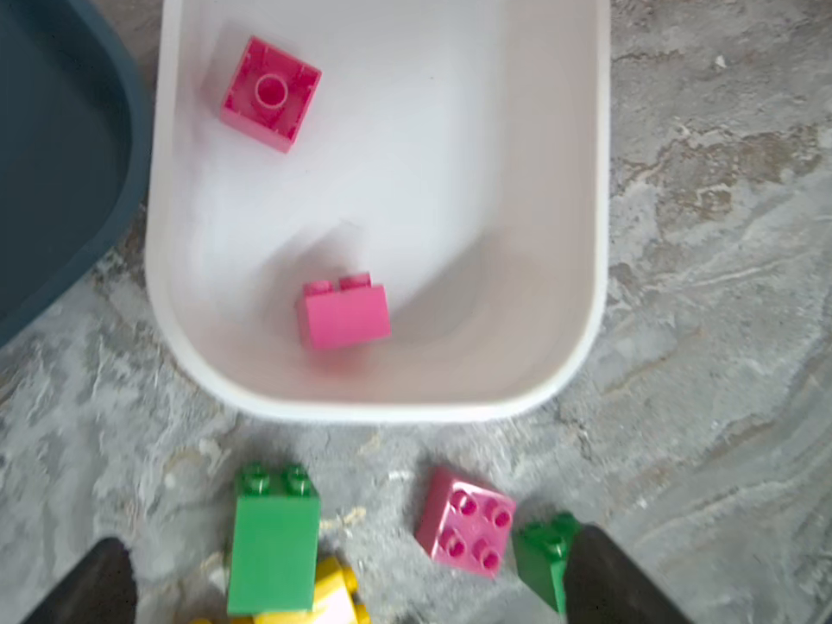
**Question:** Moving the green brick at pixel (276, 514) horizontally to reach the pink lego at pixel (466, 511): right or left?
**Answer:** Right

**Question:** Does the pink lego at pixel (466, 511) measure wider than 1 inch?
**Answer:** Yes

